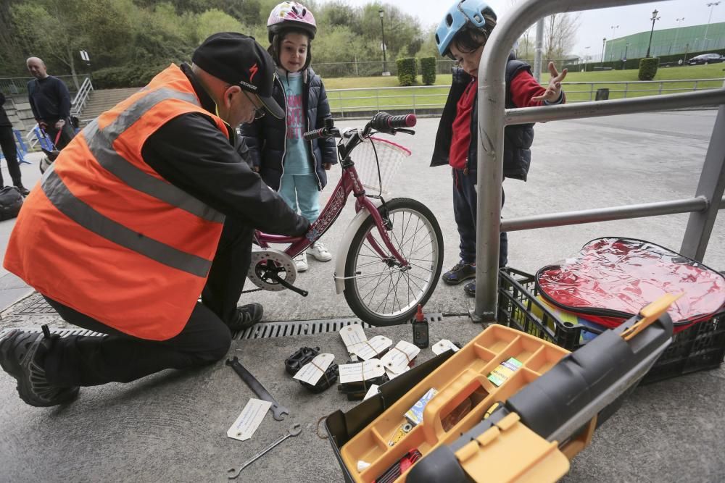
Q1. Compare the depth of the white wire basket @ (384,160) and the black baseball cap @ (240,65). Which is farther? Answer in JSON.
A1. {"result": "white wire basket"}

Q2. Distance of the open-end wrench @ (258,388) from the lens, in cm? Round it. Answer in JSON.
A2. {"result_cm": 126}

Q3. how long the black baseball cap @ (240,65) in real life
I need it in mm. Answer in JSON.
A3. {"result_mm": 274}

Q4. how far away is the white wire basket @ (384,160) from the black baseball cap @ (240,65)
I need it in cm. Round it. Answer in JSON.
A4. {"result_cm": 56}

